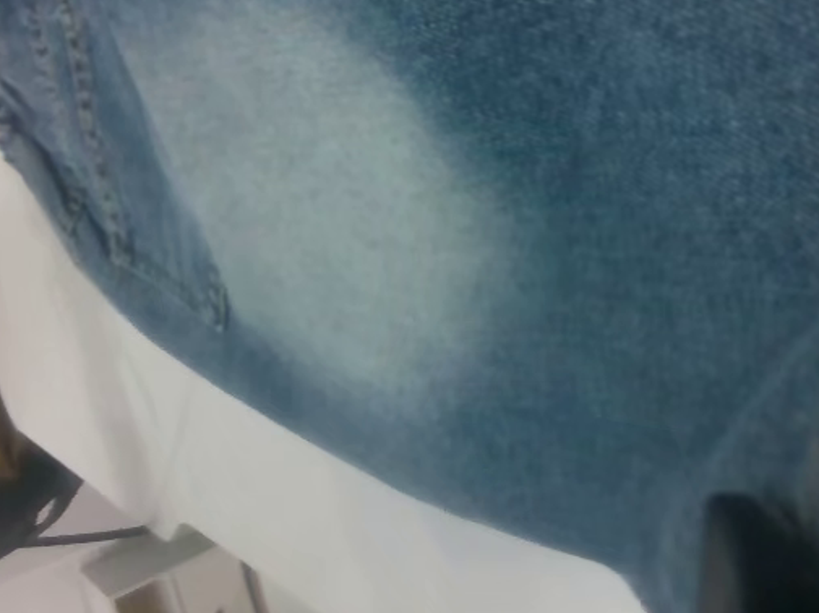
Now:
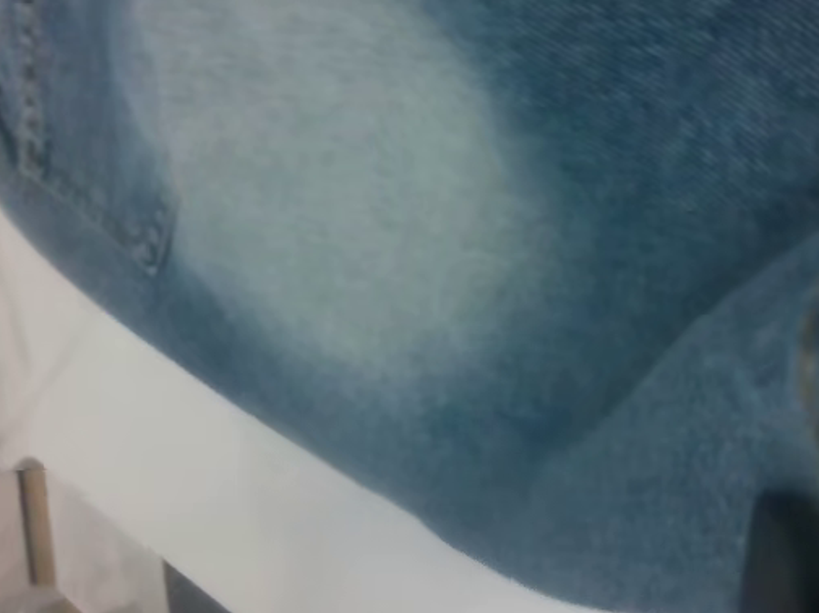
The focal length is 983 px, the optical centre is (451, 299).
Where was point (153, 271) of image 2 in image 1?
[220, 329]
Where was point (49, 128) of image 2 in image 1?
[127, 218]
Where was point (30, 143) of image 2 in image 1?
[116, 234]
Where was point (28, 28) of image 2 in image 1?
[92, 131]
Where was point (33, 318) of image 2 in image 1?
[157, 393]
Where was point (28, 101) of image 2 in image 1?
[106, 196]
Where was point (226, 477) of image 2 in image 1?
[326, 513]
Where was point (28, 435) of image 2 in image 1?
[173, 501]
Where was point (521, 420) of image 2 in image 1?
[531, 410]
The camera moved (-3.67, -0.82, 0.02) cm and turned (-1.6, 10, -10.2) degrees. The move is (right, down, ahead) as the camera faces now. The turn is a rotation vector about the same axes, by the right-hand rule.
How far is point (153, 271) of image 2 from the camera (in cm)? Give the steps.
Same point in image 1: (220, 329)
Lens distortion: small
Corrected for the turn = (220, 329) rotated by (1.6, -10, 10.2) degrees = (31, 243)
Parallax in x = 31 - 153 = -122 px
Pixels from centre = 31 - 451 = -420 px
Depth = (focal length × move right - pixels from centre × move ahead) / parallax = (983 × (-3.67) - (-420) × 0.02) / (-122) = (-3607.61 - (-8.4)) / (-122) = -3599.21 / (-122) = 29.5 cm
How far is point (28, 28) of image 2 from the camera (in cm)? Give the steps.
Same point in image 1: (92, 131)
Lens distortion: small
Corrected for the turn = (92, 131) rotated by (1.6, -10, 10.2) degrees = (-77, 5)
Parallax in x = -77 - 28 = -105 px
Pixels from centre = -77 - 451 = -528 px
Depth = (focal length × move right - pixels from centre × move ahead) / parallax = (983 × (-3.67) - (-528) × 0.02) / (-105) = (-3607.61 - (-10.56)) / (-105) = -3597.05 / (-105) = 34.3 cm
